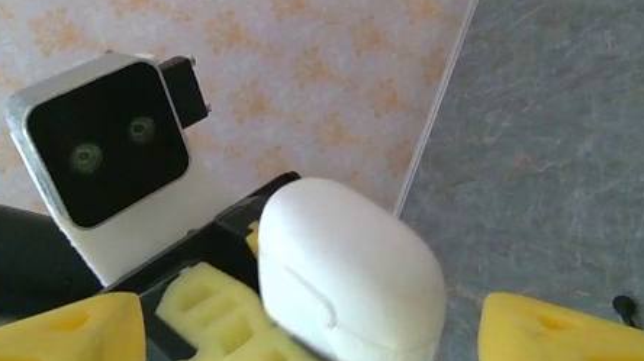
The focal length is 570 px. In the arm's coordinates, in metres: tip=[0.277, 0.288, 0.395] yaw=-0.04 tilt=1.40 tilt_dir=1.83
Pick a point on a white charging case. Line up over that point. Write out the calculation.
White charging case: pixel (351, 281)
Going straight down, the gripper lands at: (370, 334)
Gap right in the image: about 0.001 m
Gap up in the image: about 0.008 m
Image right, in the arm's axes = (cos(yaw), sin(yaw)) = (cos(-0.04), sin(-0.04)) = (0.999, -0.040)
Image up, in the arm's axes = (-sin(yaw), cos(yaw)) = (0.040, 0.999)
Move = gap right * image right + gap up * image up = 0.001 * (0.999, -0.040) + 0.008 * (0.040, 0.999) = (0.001, 0.008) m
Goal = tip + move = (0.277, 0.288) + (0.001, 0.008) = (0.278, 0.296) m
Length of the move = sqrt(0.001^2 + 0.008^2) = 0.008 m
Lined up before moving (within 0.02 m)? 0.008 < 0.02, so yes
